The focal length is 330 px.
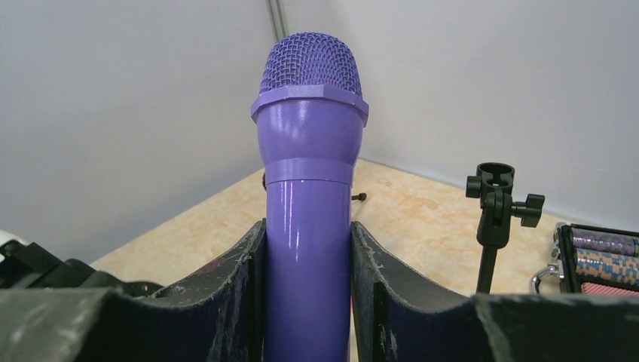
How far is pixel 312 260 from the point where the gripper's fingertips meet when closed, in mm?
33

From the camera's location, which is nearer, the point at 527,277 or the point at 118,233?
the point at 527,277

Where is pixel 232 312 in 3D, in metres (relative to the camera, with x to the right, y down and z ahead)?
(-0.020, 0.030, 0.076)

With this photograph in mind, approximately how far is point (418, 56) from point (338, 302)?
63.7 centimetres

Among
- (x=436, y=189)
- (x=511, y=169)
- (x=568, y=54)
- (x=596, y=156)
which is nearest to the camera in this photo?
(x=511, y=169)

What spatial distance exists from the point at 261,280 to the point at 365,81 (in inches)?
28.59

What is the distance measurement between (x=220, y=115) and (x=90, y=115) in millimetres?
282

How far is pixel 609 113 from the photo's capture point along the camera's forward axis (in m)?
0.475

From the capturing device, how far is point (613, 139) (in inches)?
19.14

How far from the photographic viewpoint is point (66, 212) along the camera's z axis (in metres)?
0.662

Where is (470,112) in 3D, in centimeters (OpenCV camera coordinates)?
(29.1, -13.6, 62.5)

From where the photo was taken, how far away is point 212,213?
2.481ft

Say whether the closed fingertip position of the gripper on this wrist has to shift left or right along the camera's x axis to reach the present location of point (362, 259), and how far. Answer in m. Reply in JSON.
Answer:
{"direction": "right", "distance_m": 0.018}

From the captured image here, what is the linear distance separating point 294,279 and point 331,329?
0.89 inches

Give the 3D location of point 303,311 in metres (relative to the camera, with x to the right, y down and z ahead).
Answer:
(-0.006, 0.045, 0.114)

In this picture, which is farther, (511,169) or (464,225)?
(464,225)

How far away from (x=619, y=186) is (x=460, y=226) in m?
0.244

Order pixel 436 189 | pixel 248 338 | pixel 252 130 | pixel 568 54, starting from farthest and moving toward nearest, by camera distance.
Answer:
1. pixel 252 130
2. pixel 436 189
3. pixel 568 54
4. pixel 248 338

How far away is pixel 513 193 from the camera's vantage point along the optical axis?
63.7 cm

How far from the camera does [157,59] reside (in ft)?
2.295

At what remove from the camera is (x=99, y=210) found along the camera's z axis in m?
0.703

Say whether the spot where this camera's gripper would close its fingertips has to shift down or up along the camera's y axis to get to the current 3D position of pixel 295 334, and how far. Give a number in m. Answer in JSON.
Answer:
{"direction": "down", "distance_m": 0.032}

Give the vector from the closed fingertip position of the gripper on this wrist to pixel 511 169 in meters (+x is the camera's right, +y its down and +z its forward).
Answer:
(0.158, -0.032, 0.111)

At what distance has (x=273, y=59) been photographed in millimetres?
135

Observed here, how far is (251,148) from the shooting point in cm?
93.4

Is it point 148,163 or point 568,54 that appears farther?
point 148,163

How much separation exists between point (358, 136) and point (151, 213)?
0.783 m
